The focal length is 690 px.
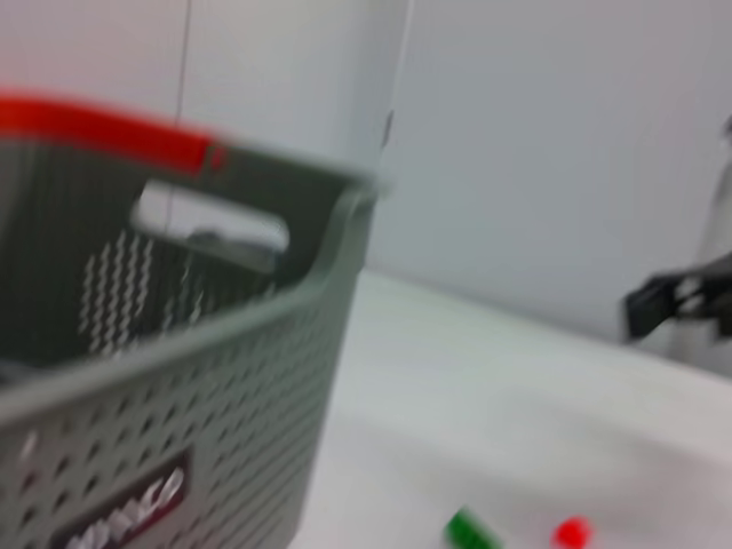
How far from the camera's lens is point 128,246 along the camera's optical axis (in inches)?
17.39

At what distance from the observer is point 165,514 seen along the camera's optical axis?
0.238 m

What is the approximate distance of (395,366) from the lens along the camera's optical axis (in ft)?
2.128

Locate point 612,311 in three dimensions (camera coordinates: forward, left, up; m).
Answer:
(0.845, -0.306, -0.040)

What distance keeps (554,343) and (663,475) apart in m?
0.265

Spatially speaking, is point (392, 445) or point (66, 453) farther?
point (392, 445)

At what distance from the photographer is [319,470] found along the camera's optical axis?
459 mm

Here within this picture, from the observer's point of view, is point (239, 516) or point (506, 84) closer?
point (239, 516)

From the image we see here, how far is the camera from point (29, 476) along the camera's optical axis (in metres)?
0.179

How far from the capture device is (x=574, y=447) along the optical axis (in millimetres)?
556

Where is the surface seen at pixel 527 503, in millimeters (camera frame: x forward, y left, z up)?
(467, -113, -150)

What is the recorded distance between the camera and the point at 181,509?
247mm

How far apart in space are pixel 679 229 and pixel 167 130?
0.615m

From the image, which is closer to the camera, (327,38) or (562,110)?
(327,38)

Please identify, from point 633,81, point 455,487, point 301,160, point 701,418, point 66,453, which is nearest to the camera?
point 66,453

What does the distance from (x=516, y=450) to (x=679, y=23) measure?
52.1 cm

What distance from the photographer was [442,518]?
43.3 centimetres

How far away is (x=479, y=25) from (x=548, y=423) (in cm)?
49.7

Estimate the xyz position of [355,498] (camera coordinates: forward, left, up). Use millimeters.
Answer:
(437, 2, -137)

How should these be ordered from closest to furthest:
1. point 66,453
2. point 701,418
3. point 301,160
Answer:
point 66,453
point 301,160
point 701,418

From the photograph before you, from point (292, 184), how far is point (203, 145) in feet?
0.222

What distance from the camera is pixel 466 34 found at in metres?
0.851

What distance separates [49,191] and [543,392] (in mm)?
451
